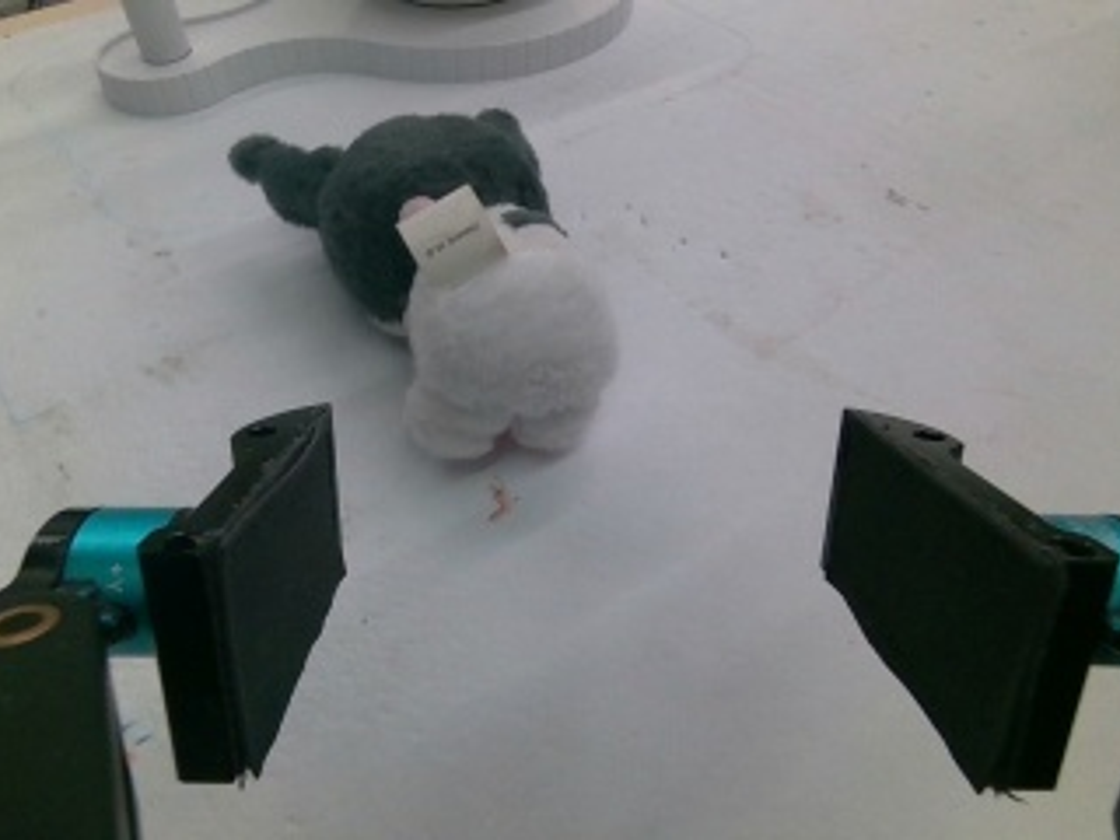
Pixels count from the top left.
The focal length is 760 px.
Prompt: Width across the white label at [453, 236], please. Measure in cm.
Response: 1.7 cm

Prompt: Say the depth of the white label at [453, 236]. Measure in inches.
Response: 6.2 in

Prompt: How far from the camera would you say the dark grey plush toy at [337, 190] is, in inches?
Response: 7.7 in

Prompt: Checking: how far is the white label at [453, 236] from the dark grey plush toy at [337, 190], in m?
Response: 0.055 m

